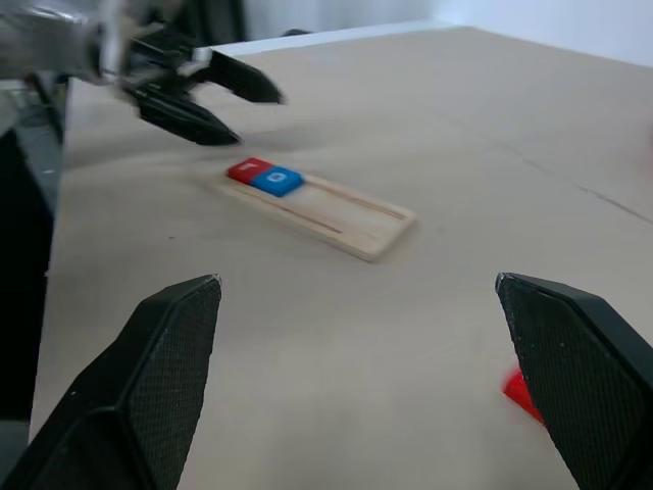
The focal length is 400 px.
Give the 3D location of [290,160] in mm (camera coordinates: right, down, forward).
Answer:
(-27, -73, 351)

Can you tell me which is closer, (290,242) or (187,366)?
(187,366)

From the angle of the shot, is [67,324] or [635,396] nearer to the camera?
[635,396]

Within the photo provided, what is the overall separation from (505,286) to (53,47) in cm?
37.1

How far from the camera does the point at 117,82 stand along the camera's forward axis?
0.30m

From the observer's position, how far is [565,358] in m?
0.07

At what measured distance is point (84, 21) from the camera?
30.0 centimetres

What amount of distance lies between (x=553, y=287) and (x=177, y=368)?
76mm

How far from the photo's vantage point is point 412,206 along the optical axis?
11.29 inches

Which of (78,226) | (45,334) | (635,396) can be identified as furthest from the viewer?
(78,226)

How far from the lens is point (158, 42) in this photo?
319mm

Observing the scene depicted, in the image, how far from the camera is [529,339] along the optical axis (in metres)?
0.09

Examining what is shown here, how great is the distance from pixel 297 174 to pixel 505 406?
8.64 inches

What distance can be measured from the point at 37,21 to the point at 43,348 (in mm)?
255

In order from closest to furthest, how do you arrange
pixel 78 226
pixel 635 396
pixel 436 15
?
1. pixel 635 396
2. pixel 78 226
3. pixel 436 15

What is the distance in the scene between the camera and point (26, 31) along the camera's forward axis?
308 mm

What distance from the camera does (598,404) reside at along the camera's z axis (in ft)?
0.22

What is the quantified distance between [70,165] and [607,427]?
41.1 centimetres

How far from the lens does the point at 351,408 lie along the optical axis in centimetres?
16.9

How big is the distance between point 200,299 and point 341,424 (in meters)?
0.10

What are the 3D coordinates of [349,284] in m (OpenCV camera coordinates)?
(0.016, 0.023, 0.230)

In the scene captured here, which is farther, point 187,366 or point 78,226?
point 78,226

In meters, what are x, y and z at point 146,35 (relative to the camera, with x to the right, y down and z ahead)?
(-0.138, -0.165, 0.315)
